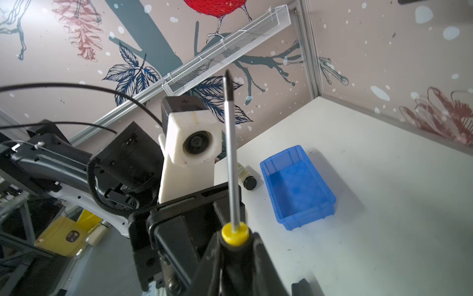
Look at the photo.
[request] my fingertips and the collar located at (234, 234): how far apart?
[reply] roughly 0.013 meters
